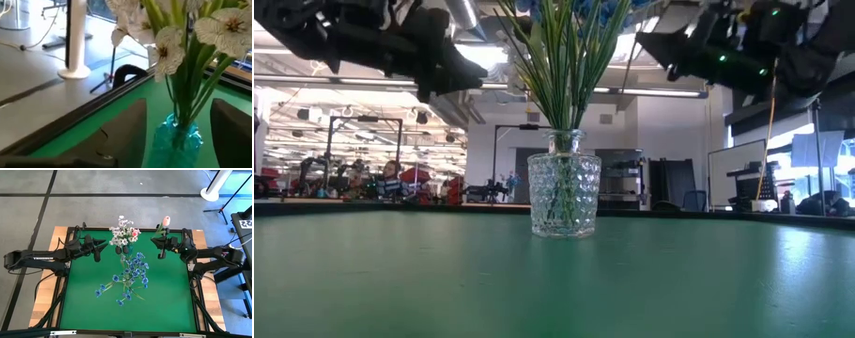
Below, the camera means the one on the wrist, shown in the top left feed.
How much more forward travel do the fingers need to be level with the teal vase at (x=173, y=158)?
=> approx. 12.1 cm
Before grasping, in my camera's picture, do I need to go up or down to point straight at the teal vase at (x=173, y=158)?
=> down
